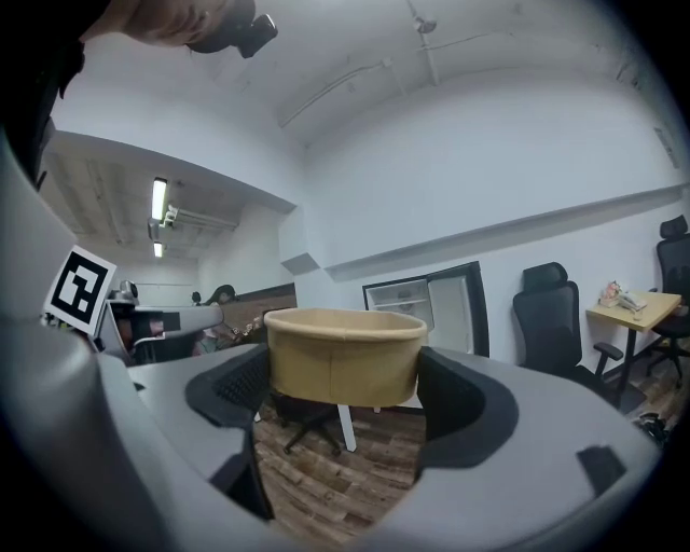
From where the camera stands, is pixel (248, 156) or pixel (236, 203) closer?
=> Pixel (248, 156).
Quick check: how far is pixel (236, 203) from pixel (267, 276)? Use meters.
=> 1.70m.
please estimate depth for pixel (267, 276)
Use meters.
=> 2.02m.
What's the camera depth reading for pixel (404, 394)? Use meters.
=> 0.07m.
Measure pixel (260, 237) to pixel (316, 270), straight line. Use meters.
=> 1.25m.
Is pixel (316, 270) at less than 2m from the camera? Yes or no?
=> Yes.
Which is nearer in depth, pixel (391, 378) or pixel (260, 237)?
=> Pixel (391, 378).
